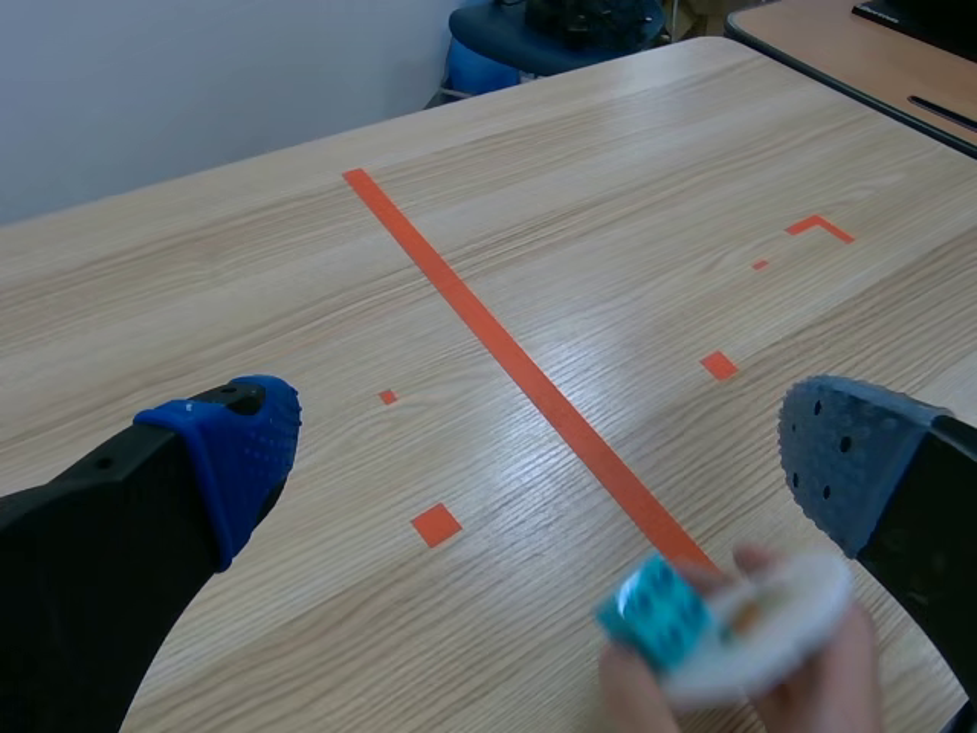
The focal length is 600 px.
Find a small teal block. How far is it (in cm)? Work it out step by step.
Position in the image: (657, 614)
Edge pixels: (629, 645), (690, 587)
Span in pixels = sqrt((690 - 629)**2 + (645 - 587)**2) = 84 px
Real span ~ 3.4 cm
Distance from the camera = focal length * real span / span in pixels = 600 * 3.4 / 84 = 24.3 cm
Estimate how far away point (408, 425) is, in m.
0.355
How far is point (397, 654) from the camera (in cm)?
27.6
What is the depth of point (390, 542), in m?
0.310
